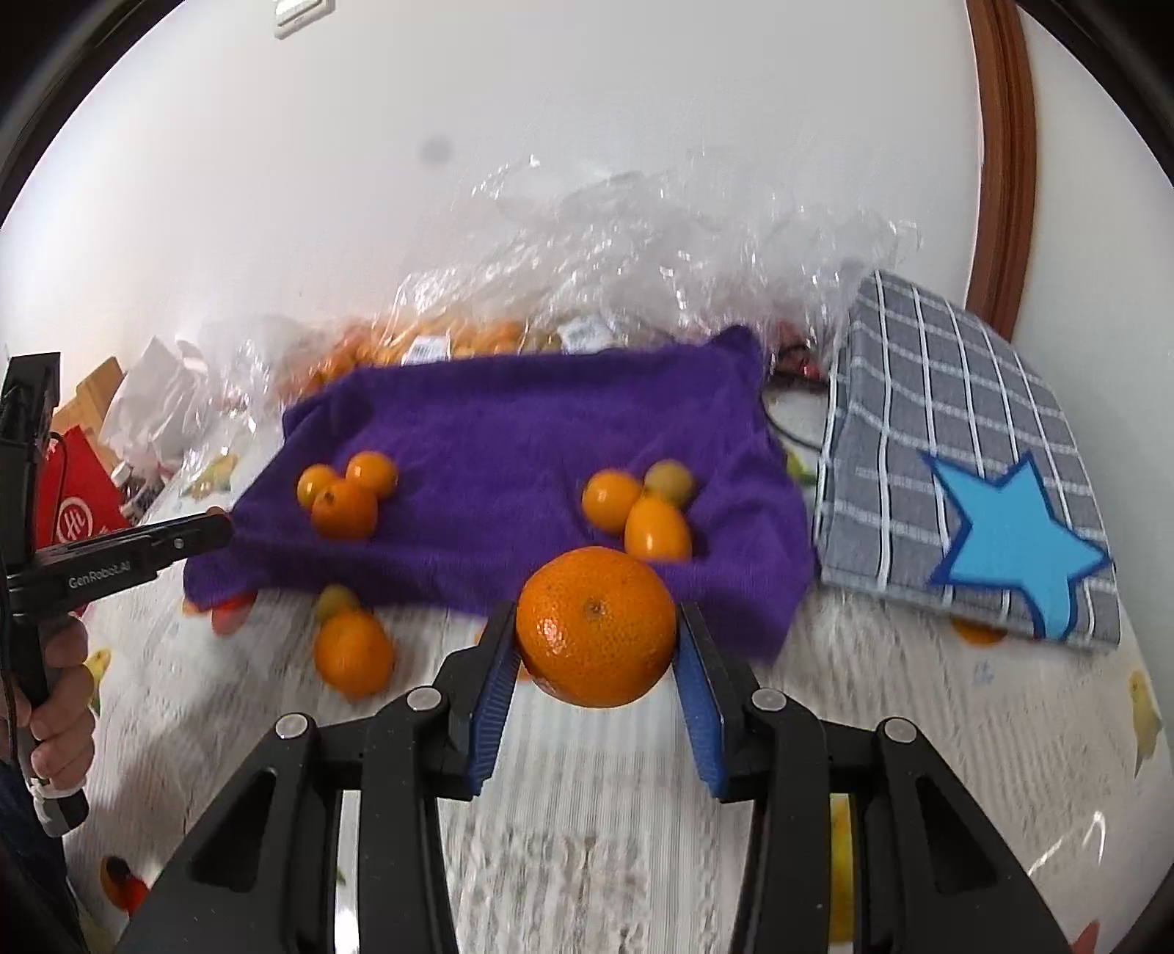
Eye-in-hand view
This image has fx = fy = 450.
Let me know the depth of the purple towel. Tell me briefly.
About 0.310 m.

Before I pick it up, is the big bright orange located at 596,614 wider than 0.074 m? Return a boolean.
False

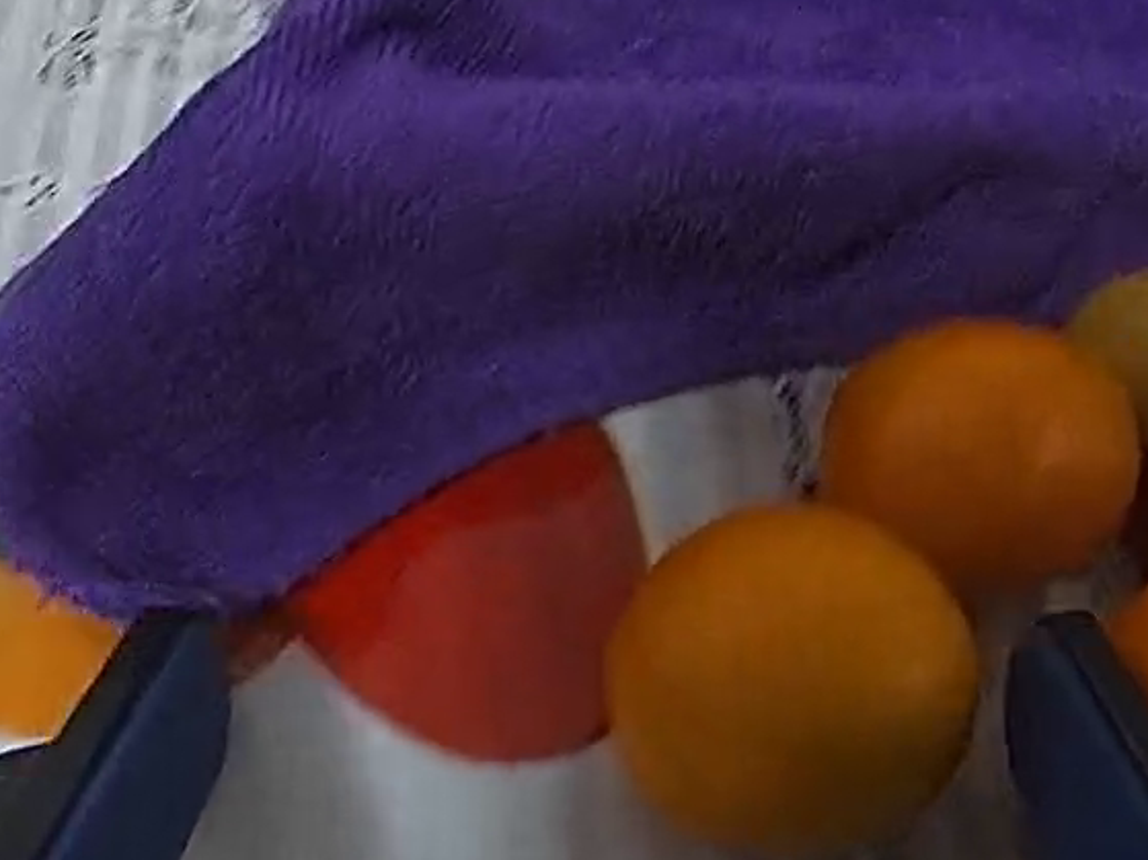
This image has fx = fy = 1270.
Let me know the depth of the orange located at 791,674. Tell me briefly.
About 0.105 m.

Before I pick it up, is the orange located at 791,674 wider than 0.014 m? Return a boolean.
True

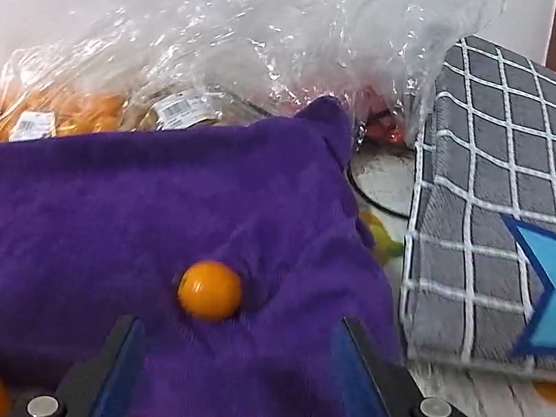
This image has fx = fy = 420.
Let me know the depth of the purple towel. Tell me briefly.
About 0.293 m.

